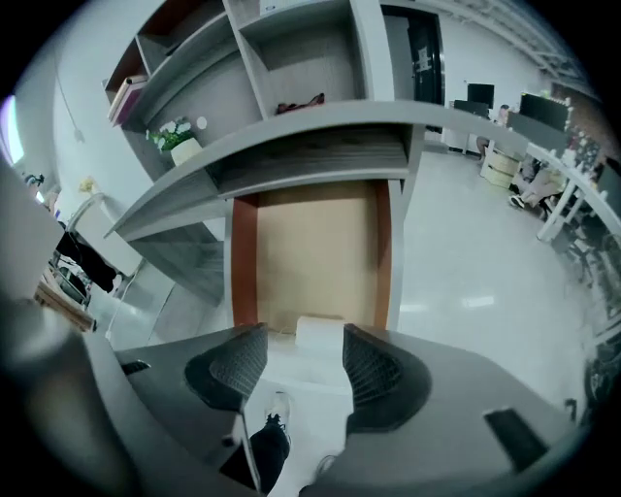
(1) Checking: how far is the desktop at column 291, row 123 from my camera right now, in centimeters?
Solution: That's 6 cm.
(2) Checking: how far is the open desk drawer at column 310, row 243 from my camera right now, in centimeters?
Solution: That's 18 cm.
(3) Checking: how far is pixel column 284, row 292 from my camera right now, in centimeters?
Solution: That's 20 cm.
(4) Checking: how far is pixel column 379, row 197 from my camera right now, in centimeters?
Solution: That's 14 cm.
